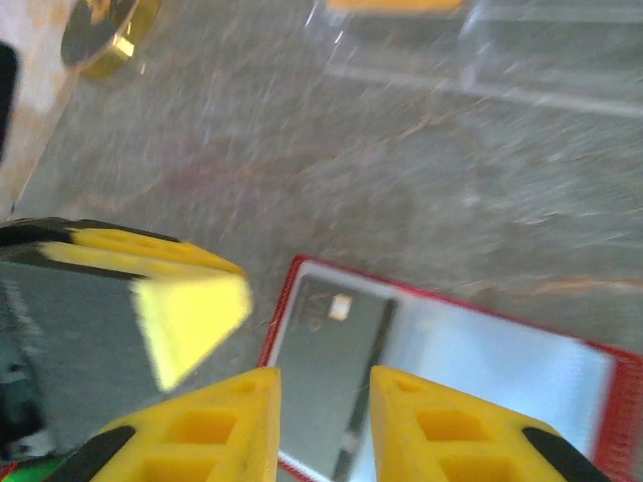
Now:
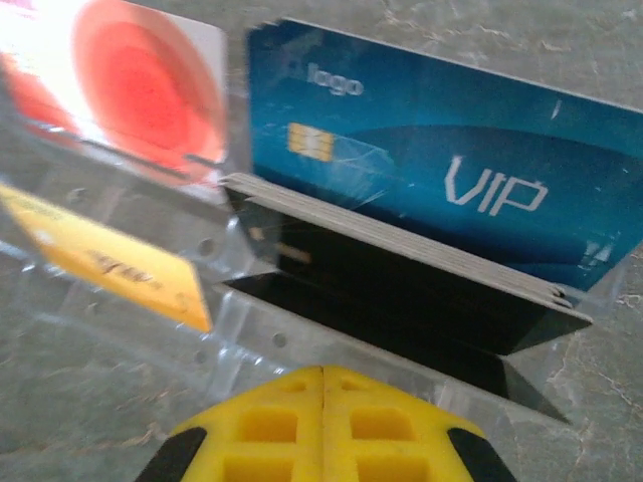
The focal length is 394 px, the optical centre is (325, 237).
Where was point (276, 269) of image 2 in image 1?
out of view
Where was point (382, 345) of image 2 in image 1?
moved
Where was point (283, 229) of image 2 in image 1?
out of view
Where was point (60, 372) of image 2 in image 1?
[342, 104]
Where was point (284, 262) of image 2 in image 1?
out of view
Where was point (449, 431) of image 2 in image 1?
on the gripper
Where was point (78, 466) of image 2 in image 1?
[365, 161]
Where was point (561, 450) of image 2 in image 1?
out of view
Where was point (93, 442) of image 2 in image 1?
[375, 141]
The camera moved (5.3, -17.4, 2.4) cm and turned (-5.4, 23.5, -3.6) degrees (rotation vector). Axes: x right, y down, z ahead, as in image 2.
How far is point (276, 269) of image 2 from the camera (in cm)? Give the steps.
Same point in image 1: out of view, so can't triangulate
Depth by eye ≈ 13.5 cm
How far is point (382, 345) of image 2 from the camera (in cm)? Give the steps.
Same point in image 1: it moved, so can't triangulate
Depth by eye ≈ 10.7 cm
